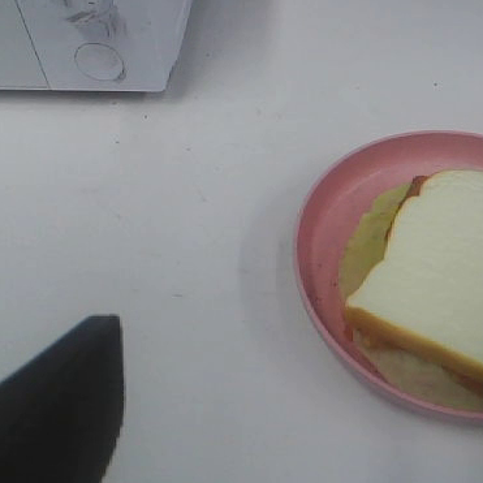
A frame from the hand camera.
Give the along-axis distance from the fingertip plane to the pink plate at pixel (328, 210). 30.5 cm
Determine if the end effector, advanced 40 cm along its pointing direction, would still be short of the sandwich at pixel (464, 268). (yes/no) No
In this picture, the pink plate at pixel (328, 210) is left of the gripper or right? Right
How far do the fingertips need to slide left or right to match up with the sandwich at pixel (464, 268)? 9.3 cm to the right
